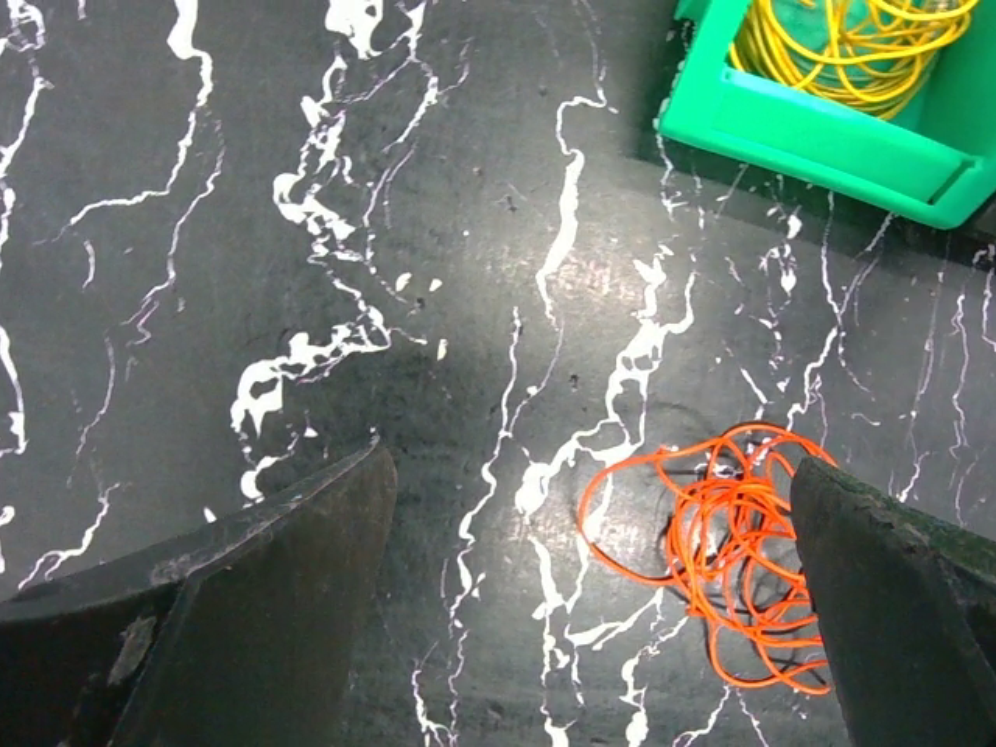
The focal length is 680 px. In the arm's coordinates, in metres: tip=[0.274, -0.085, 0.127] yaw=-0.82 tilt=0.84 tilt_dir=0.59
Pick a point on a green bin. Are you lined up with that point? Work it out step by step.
Green bin: pixel (923, 164)
Going straight down, the gripper lands at: (540, 410)
Gap right in the image ~ 0.129 m
Gap up in the image ~ 0.088 m
Image right, in the arm's axes = (cos(yaw), sin(yaw)) = (cos(-0.82), sin(-0.82)) = (0.682, -0.731)
Image up, in the arm's axes = (-sin(yaw), cos(yaw)) = (0.731, 0.682)
Move = gap right * image right + gap up * image up = 0.129 * (0.682, -0.731) + 0.088 * (0.731, 0.682) = (0.152, -0.034) m
Goal = tip + move = (0.274, -0.085) + (0.152, -0.034) = (0.426, -0.119) m
Distance to move = sqrt(0.152**2 + (-0.034)**2) = 0.156 m
Lined up (within 0.02 m)? 0.156 >= 0.02, so no
